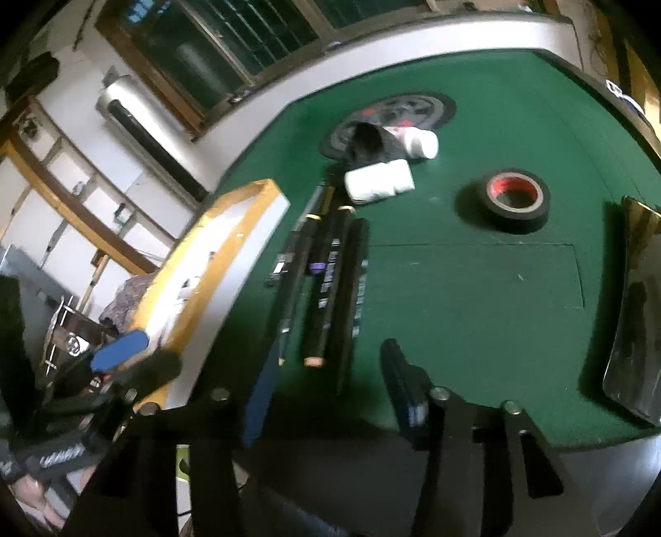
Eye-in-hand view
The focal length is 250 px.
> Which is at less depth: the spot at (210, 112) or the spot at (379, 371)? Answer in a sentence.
The spot at (379, 371) is nearer the lens.
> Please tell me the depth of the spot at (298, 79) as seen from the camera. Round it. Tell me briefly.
About 1.16 meters from the camera.
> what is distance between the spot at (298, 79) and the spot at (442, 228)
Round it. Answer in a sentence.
It comes to 1.53 meters.
